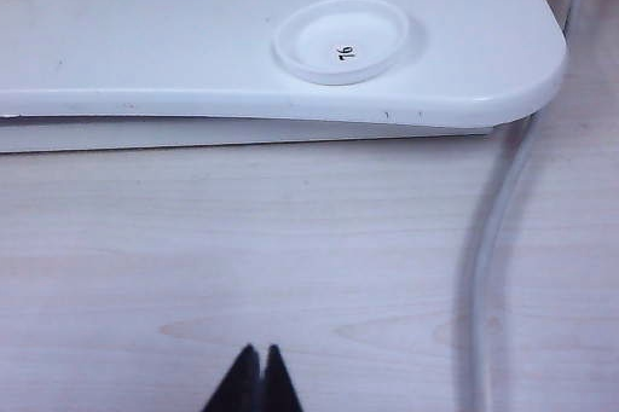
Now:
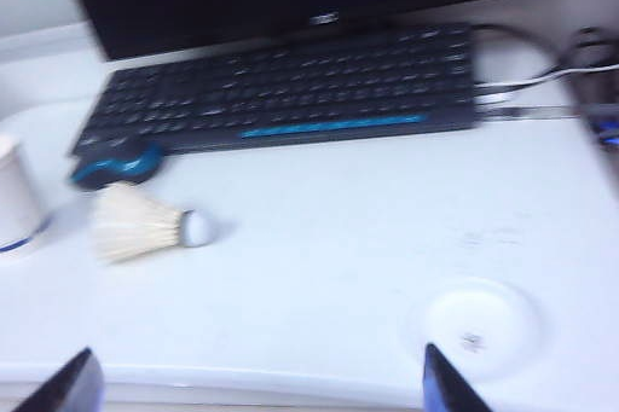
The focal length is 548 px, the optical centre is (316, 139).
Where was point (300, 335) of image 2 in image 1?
[153, 57]
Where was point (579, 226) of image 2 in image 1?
out of view
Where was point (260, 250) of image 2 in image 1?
out of view
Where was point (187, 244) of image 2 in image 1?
out of view
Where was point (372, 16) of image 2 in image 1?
out of view
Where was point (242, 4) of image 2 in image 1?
out of view
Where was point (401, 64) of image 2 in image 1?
out of view
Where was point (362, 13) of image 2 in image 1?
out of view
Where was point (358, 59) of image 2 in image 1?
out of view
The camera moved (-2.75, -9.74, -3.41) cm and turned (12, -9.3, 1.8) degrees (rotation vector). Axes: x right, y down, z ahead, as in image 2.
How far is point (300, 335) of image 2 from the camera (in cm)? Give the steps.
Same point in image 1: (153, 57)
Lens distortion: small
Without the rotation = (153, 57) rotated by (-12, 9.3, -1.8) degrees = (247, 177)
Shift in y = 177 - 335 = -158 px
Pixels from centre = 177 - 139 = 38 px
Depth = (focal length × move down - pixels from centre × move ahead) / shift = (548 × (-9.74) - 38 × (-3.41)) / (-158) = (-5337.52 - (-129.58)) / (-158) = -5207.94 / (-158) = 33.0 cm
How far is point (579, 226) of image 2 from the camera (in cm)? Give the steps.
Same point in image 1: out of view, so can't triangulate
Depth by eye ≈ 35.8 cm
